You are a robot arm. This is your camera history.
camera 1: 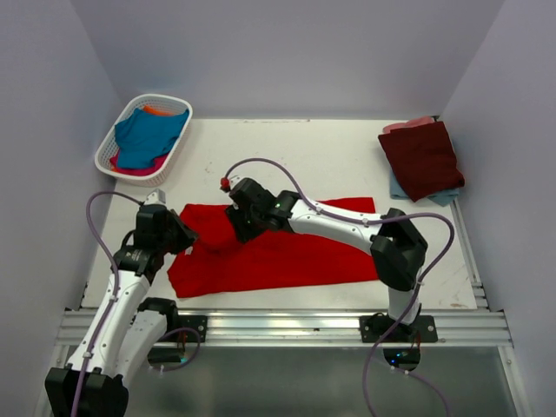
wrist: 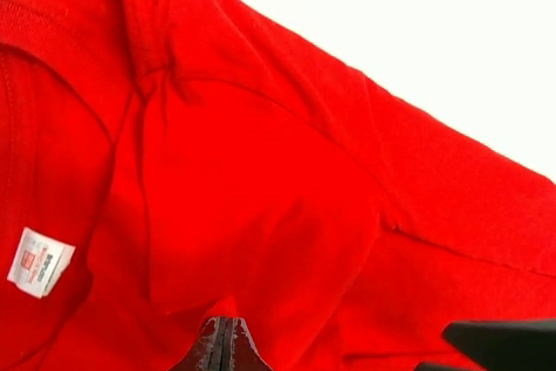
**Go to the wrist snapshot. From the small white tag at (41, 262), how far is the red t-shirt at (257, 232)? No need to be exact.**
roughly 12 centimetres

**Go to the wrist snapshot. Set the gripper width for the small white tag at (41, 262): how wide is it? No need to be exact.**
roughly 2 centimetres

